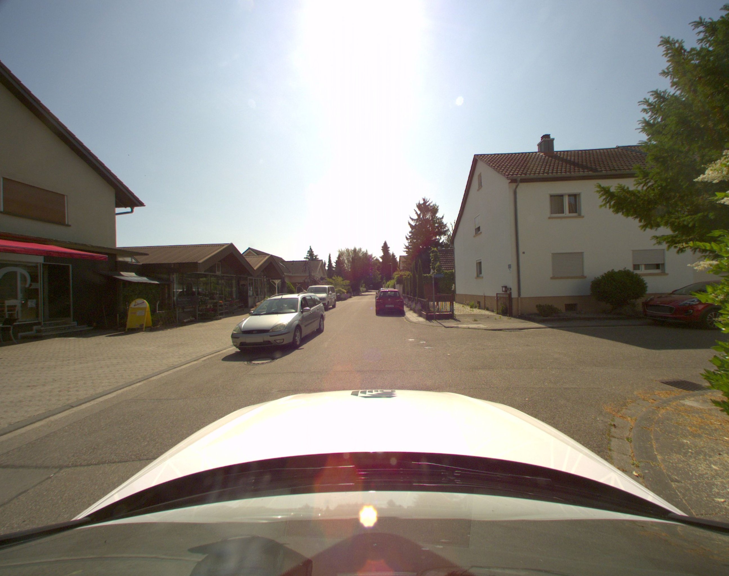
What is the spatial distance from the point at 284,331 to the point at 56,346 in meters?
7.96

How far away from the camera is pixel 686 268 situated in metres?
2.29

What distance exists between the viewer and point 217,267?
20242 millimetres

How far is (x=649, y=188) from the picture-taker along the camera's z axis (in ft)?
10.7

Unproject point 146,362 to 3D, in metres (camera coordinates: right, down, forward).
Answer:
(-5.46, 1.83, 6.68)

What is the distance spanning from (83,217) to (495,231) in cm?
1949

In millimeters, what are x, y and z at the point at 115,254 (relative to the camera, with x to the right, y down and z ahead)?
(-12487, -1547, 13392)

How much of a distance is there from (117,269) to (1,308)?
3.87 meters

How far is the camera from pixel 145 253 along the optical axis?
1687 cm

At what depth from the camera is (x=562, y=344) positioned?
22.8 ft

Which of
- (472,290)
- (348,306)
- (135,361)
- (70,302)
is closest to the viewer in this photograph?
(135,361)

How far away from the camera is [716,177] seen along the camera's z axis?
7.16 feet

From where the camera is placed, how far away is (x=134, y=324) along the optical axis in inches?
455

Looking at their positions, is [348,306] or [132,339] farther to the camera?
[348,306]

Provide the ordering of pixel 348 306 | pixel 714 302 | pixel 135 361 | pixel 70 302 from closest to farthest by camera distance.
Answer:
pixel 714 302 → pixel 135 361 → pixel 70 302 → pixel 348 306

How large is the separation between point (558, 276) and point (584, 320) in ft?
8.61

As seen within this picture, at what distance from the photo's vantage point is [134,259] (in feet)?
47.2

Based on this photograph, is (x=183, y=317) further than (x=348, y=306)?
No

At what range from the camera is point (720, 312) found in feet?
6.94

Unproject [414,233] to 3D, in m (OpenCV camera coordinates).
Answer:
(8.89, -10.32, 53.50)

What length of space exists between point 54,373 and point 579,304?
714 inches

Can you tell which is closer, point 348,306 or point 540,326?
point 540,326

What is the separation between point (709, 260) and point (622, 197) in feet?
5.38
